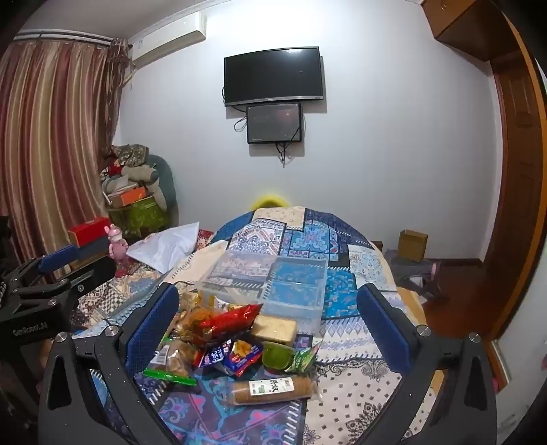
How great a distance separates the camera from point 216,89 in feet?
4.62

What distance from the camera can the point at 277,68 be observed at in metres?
1.18

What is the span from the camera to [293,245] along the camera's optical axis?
27.53 inches

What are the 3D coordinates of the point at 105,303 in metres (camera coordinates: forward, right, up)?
(0.614, -0.637, -0.302)

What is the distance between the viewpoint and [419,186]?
1.28 meters

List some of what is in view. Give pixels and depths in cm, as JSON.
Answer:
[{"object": "green packet", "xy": [284, 354], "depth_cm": 28.2}, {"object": "long biscuit roll", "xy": [274, 389], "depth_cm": 22.0}]

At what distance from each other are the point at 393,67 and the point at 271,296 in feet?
5.63

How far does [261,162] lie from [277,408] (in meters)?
1.52

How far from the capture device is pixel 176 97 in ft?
4.93

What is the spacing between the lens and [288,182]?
1.55 metres

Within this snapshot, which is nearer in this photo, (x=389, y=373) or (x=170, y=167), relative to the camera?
(x=389, y=373)

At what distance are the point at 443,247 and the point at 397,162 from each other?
0.90m

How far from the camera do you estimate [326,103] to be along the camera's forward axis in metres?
1.27

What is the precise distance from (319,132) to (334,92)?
33.0 centimetres

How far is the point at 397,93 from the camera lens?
109.1 cm

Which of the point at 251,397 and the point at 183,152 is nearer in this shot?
the point at 251,397

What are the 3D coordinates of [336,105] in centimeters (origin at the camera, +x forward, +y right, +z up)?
(125.8, 48.6, 85.5)

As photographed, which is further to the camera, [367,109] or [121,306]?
[367,109]
